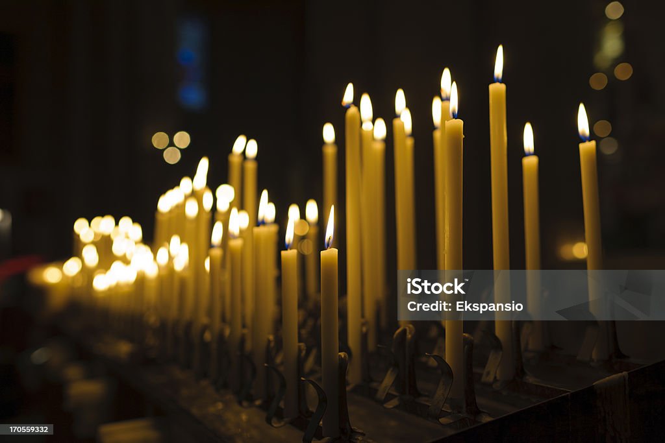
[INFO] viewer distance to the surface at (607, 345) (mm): 549
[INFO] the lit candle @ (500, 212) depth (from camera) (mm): 527
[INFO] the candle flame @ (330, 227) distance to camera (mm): 494
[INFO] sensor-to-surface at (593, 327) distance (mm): 559
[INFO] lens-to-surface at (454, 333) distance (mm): 495
